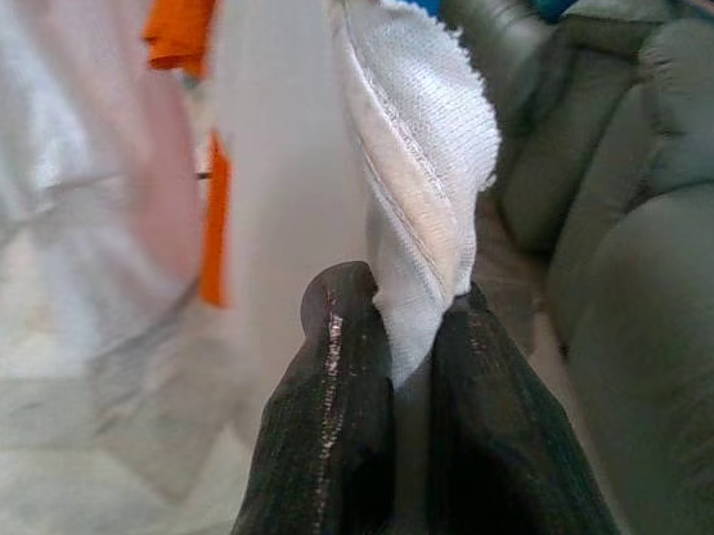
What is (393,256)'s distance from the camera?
70 mm

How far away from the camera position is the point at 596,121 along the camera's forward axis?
884mm

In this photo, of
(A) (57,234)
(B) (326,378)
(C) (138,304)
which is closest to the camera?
(B) (326,378)

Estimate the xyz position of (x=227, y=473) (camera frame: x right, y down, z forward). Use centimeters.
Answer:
(-20.1, 31.8, 79.3)

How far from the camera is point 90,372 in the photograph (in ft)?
2.855

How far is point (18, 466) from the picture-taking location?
0.771 meters

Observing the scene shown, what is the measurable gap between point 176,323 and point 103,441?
236 millimetres

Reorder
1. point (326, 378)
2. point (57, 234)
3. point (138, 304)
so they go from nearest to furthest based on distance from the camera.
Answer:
point (326, 378)
point (57, 234)
point (138, 304)

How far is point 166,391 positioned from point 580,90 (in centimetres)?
88.0

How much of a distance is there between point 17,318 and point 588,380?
1001mm

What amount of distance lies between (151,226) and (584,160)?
0.734 meters

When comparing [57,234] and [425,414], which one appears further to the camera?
[57,234]

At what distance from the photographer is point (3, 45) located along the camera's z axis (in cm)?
53.0

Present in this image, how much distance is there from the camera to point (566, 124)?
0.955 m

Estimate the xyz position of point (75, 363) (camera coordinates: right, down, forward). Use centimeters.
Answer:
(-48.6, 16.5, 87.9)

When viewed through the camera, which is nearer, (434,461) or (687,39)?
(434,461)

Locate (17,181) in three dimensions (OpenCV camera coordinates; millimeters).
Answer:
(-387, -97, 578)

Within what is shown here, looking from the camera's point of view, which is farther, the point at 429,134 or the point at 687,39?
the point at 687,39

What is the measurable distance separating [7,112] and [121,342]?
1.589ft

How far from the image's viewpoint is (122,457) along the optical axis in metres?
0.793

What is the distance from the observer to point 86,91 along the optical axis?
0.625 meters

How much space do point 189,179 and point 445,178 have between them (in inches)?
31.42

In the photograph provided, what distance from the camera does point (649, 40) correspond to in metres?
0.787
